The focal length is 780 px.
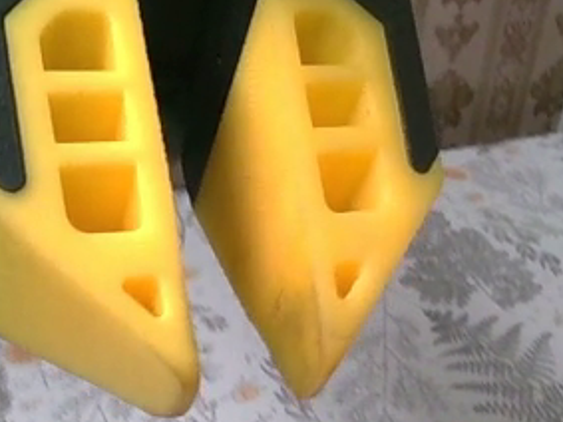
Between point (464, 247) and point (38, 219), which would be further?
point (464, 247)

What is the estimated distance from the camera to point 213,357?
0.532 metres

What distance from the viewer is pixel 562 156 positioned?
80.8 cm

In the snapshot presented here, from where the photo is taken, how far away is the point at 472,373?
532 millimetres

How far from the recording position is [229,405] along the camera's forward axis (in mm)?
493

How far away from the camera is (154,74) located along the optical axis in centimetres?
16.1

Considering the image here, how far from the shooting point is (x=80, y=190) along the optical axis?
106 mm

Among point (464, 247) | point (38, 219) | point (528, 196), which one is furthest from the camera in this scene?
point (528, 196)

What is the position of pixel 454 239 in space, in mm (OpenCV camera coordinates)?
(143, 25, 671)

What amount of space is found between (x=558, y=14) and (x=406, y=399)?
53.0 centimetres

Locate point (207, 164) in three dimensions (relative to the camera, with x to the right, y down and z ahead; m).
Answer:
(-0.015, -0.009, 0.156)

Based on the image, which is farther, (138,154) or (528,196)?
(528,196)

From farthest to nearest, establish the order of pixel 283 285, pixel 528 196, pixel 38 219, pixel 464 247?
pixel 528 196 > pixel 464 247 > pixel 283 285 > pixel 38 219

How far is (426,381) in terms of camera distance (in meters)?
0.522

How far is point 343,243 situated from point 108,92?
0.131 ft

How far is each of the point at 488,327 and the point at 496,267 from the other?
7.9 centimetres

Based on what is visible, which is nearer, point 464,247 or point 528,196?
point 464,247

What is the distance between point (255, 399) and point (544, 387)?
0.622 ft

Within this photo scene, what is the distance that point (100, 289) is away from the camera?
0.100m

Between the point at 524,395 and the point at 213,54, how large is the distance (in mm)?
429

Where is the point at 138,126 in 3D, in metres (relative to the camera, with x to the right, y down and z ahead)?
(-0.020, -0.012, 0.109)

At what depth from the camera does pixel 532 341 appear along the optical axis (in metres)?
0.562

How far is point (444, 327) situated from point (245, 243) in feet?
1.510
